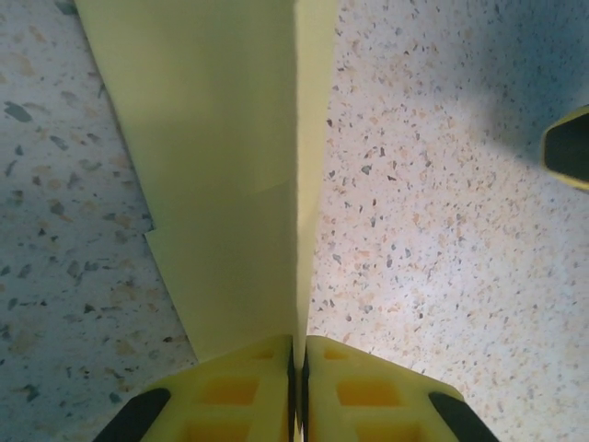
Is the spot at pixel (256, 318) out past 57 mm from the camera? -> Yes.
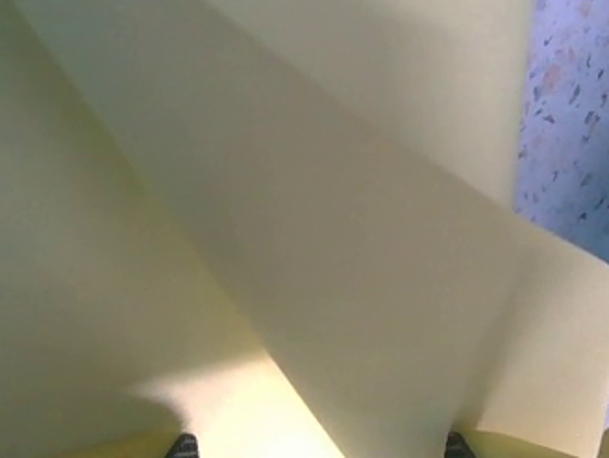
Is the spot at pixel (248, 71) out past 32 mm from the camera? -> Yes.
